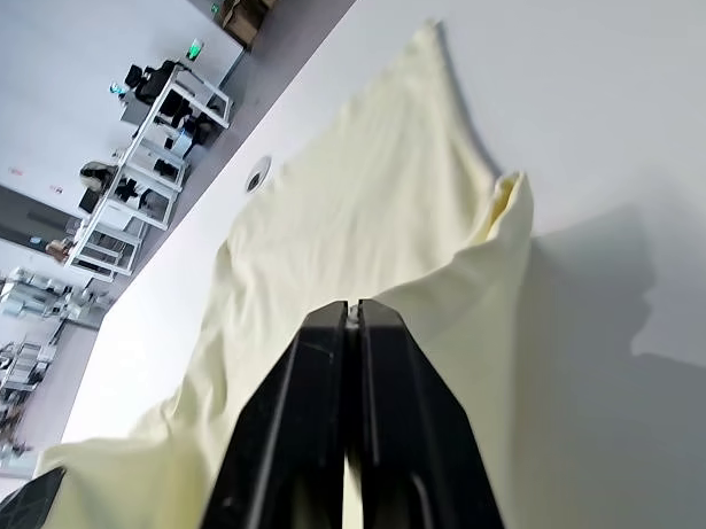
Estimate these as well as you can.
Input: I'm trying to figure out how much farther back pixel column 375, row 226 is than pixel column 452, row 241. Any idea in inches?
Output: approx. 2.3 in
Input: What's the distance to pixel column 184, row 435 from the camera position in inches?
Output: approx. 12.0 in
Input: Less than 9 in between the lens and pixel column 286, row 292?
Output: no
